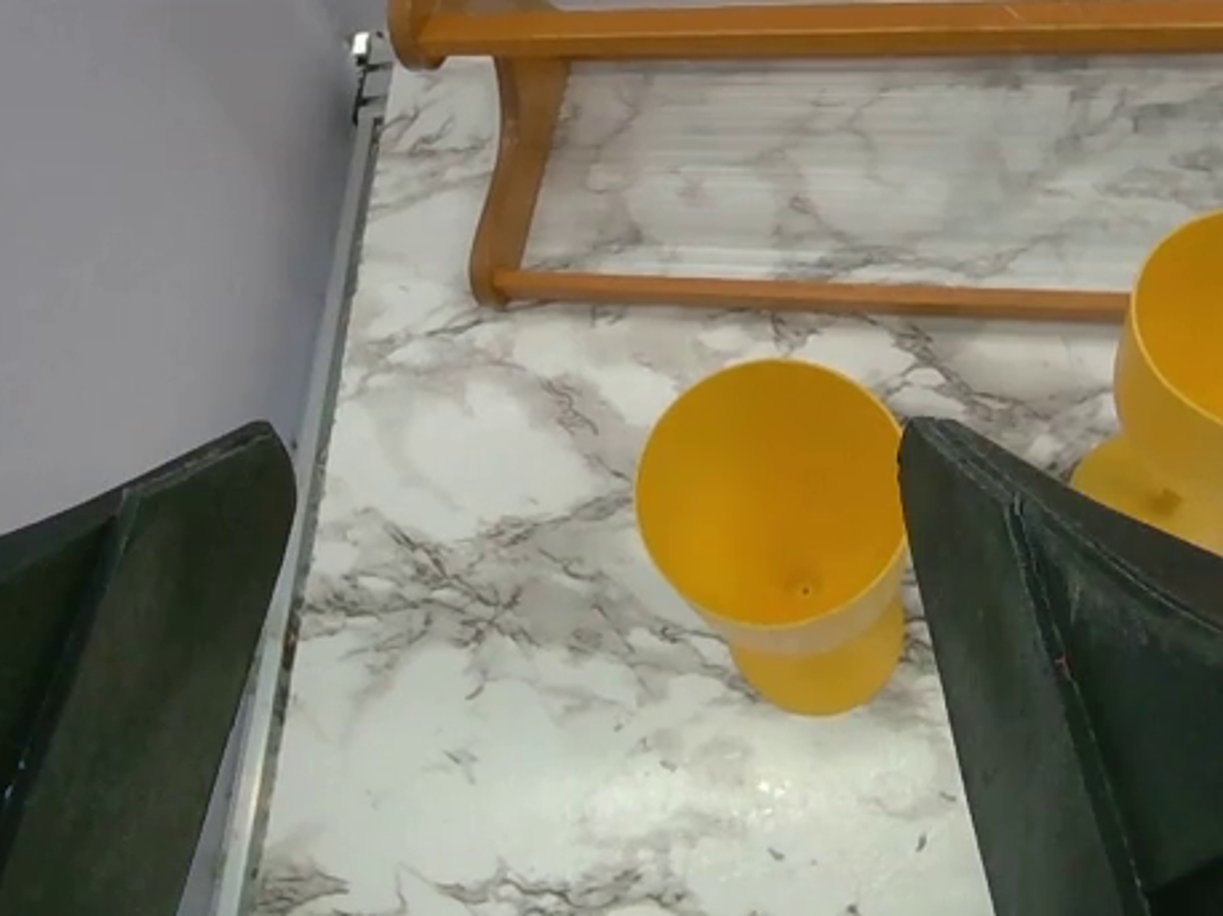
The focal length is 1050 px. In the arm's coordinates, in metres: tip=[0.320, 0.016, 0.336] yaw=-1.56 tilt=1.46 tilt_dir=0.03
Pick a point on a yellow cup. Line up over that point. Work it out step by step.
Yellow cup: at (770, 511)
Where the gripper would land: (777, 795)
Offset right in the picture ≈ 0.011 m
Offset up in the picture ≈ 0.083 m
Picture right, in the arm's axes = (cos(yaw), sin(yaw)) = (cos(-1.56), sin(-1.56)) = (0.011, -1.000)
Picture up, in the arm's axes = (-sin(yaw), cos(yaw)) = (1.000, 0.011)
Move = offset right × picture right + offset up × picture up = 0.011 × (0.011, -1.000) + 0.083 × (1.000, 0.011) = (0.083, -0.010) m
Goal = tip + move = (0.320, 0.016) + (0.083, -0.010) = (0.403, 0.006) m
Length of the move = √(0.083² + (-0.010)²) = 0.084 m
Lined up to begin with (within 0.02 m)? 0.084 ≥ 0.02, so no
